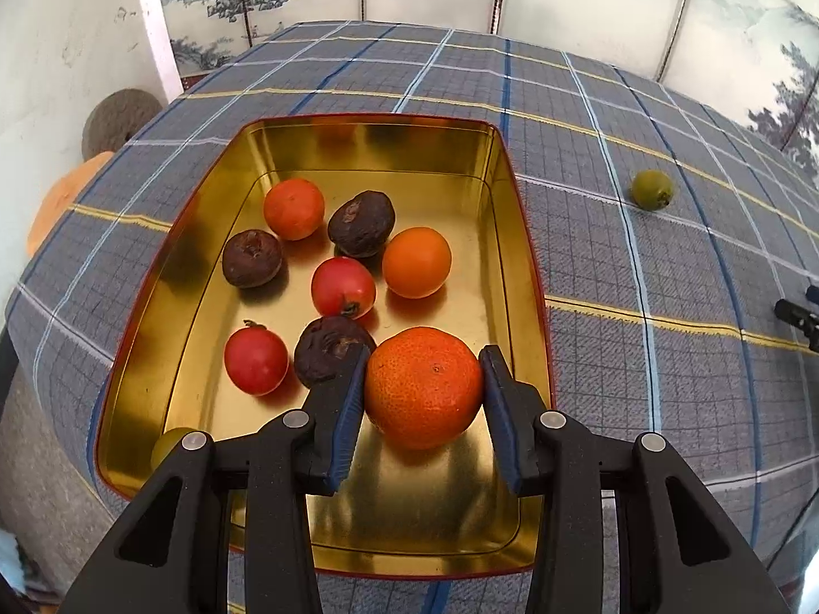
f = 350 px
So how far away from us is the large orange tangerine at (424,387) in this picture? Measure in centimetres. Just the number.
9.7
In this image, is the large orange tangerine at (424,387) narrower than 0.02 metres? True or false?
False.
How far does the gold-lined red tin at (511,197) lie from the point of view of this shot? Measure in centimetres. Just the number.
17.8
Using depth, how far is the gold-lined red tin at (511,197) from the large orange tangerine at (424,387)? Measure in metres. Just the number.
0.117
